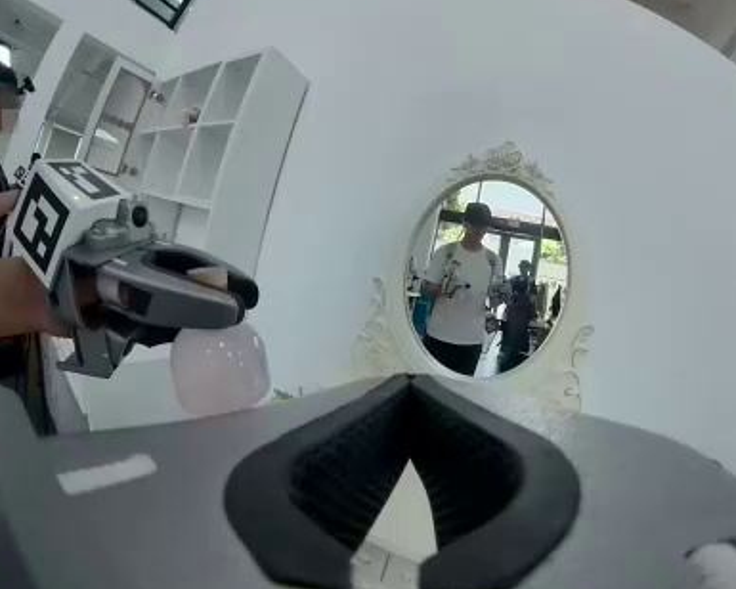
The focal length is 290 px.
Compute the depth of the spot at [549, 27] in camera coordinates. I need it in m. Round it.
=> Depth: 0.58 m.
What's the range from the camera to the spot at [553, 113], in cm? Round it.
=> The camera is 61 cm from the spot at [553, 113].
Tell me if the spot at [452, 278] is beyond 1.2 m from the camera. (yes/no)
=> No
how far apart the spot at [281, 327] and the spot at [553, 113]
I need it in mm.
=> About 1128 mm.
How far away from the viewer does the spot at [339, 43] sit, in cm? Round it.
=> Around 95 cm.
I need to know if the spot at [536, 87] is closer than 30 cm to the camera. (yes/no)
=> No
